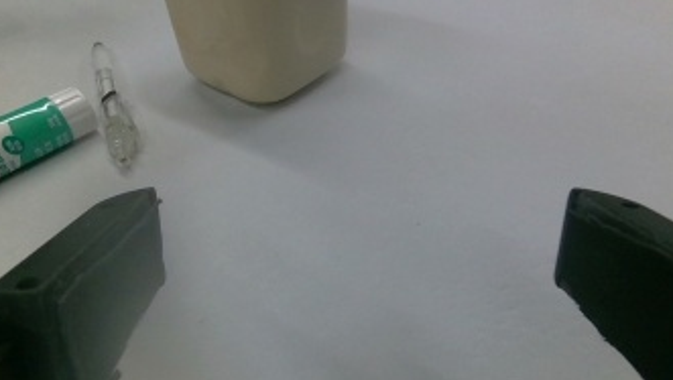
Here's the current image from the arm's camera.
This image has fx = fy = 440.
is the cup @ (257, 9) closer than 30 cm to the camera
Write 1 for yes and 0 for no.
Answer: 1
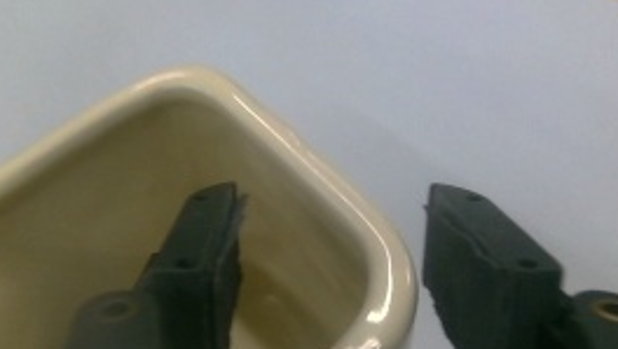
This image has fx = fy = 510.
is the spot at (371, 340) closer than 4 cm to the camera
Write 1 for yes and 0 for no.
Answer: 0
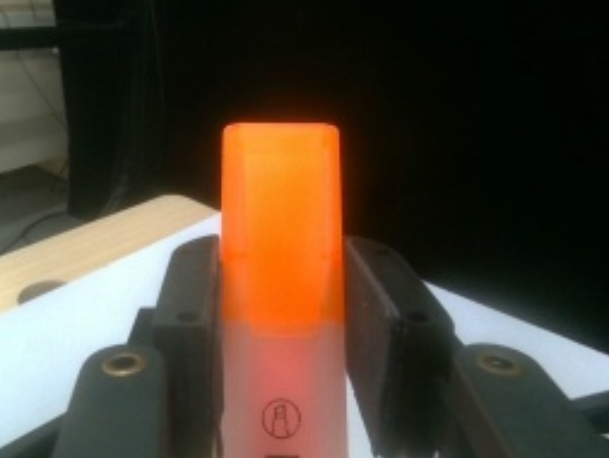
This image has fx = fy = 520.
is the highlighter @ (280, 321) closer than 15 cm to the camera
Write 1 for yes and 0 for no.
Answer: 1
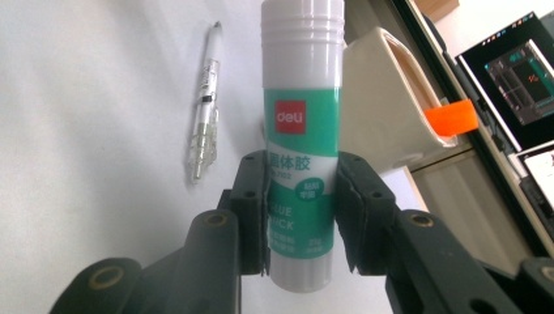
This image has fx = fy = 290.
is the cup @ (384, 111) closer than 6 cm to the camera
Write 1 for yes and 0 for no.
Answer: 0
